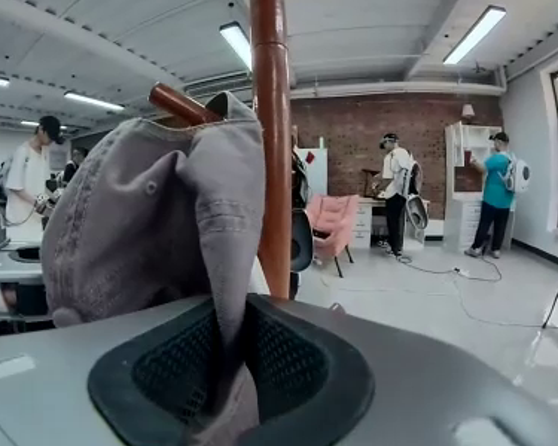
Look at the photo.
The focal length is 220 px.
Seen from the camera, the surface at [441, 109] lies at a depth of 3.2m.
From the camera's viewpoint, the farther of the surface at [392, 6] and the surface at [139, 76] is the surface at [139, 76].
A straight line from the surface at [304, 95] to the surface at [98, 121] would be 4.4m long.
